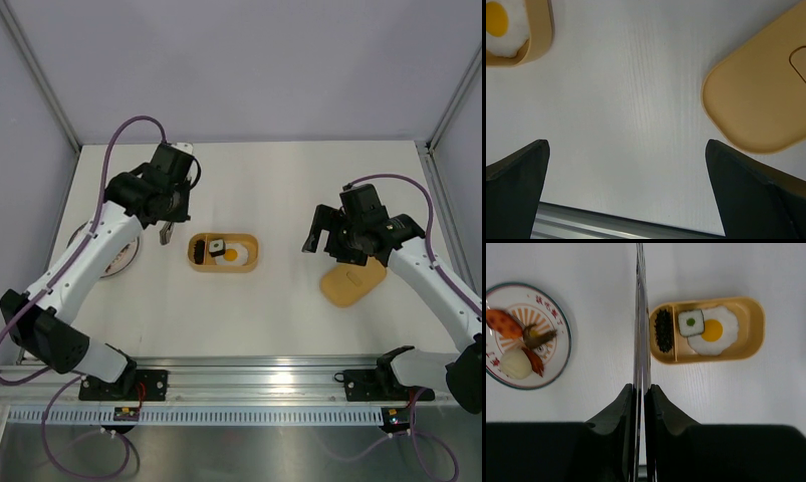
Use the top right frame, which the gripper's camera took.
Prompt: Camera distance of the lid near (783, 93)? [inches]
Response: 9.9

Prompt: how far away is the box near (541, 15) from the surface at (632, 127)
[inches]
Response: 6.1

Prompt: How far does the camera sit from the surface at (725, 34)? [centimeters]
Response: 25.2

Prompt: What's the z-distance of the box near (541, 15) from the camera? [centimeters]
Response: 28.1

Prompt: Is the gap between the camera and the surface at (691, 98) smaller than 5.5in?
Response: no

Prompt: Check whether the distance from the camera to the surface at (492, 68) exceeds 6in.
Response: yes

